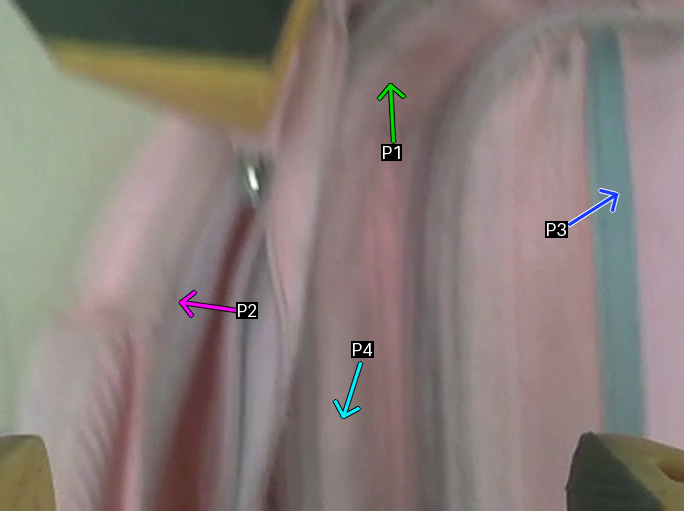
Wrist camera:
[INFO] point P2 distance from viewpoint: 203 millimeters
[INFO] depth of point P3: 216 millimeters
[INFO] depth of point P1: 213 millimeters
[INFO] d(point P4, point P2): 55 millimeters
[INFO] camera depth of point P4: 216 millimeters
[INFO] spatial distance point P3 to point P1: 70 millimeters
